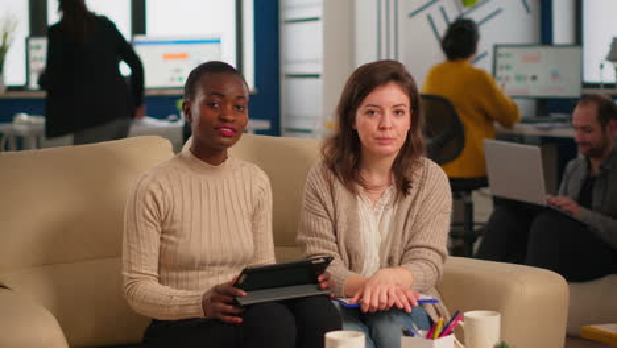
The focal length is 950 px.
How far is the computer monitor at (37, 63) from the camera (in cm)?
622.7
